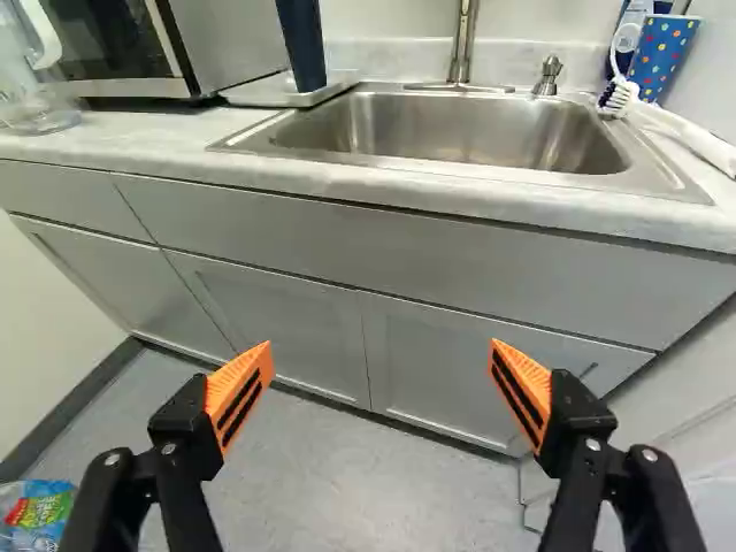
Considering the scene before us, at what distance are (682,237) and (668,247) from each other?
0.051 ft

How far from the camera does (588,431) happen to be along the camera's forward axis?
107mm

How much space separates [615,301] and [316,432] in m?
0.918

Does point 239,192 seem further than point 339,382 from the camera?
No

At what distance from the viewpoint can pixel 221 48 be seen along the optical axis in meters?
0.574

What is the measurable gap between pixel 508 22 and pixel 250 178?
729mm

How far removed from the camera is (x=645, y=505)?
0.088 m

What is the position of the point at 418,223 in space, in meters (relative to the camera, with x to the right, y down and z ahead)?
(0.051, -0.082, 0.354)

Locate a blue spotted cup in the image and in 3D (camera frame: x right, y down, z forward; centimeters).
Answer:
(660, 55), at (51.5, -42.4, 47.2)

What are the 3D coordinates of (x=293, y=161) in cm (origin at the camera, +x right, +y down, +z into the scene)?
(-11.4, -17.0, 37.1)

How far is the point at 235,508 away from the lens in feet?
2.610

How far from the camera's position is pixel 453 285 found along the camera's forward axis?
0.414 m

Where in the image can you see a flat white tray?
(276, 92)

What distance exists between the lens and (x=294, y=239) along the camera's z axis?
44.4cm

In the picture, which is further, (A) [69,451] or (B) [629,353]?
(A) [69,451]

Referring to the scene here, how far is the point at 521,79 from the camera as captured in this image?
67.7 centimetres

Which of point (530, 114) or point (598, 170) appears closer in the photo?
point (598, 170)

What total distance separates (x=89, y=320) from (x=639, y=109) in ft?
5.485

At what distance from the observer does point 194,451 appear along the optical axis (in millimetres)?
109
